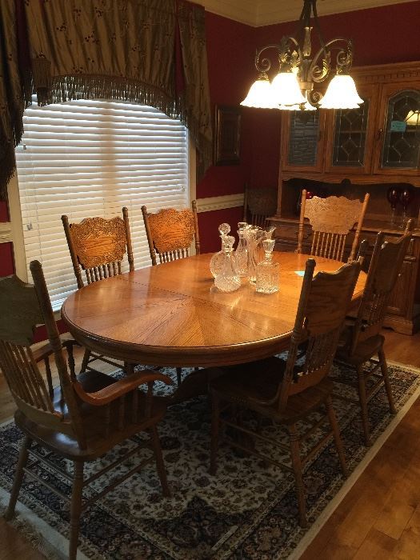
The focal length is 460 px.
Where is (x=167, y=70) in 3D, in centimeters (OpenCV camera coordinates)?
(-33, -164, 360)

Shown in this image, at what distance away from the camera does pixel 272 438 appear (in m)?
2.34

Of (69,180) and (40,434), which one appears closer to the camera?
(40,434)

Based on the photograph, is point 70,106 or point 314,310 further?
point 70,106

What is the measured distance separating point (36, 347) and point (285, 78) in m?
2.31

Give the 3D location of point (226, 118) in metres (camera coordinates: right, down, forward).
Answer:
(0.16, -1.55, 4.41)

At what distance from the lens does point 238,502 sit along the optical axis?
75.5 inches

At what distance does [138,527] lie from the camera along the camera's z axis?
1.78 meters

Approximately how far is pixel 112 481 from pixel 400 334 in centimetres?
267

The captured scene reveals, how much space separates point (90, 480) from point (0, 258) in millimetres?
1743

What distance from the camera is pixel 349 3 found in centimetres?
394

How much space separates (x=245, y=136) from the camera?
15.7 ft

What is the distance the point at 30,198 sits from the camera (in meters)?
2.99

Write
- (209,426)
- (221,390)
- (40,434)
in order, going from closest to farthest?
(40,434), (221,390), (209,426)

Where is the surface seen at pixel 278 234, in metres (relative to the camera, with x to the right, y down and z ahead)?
(0.64, -0.42, 4.29)

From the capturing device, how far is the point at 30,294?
1.37 metres

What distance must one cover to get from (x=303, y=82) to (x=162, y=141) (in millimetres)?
1931

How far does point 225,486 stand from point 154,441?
0.41m

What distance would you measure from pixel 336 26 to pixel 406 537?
157 inches

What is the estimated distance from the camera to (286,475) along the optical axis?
2.09 meters

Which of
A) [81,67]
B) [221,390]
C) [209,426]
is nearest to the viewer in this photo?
[221,390]

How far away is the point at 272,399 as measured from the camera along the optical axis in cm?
183

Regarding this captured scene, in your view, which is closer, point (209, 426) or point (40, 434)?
point (40, 434)
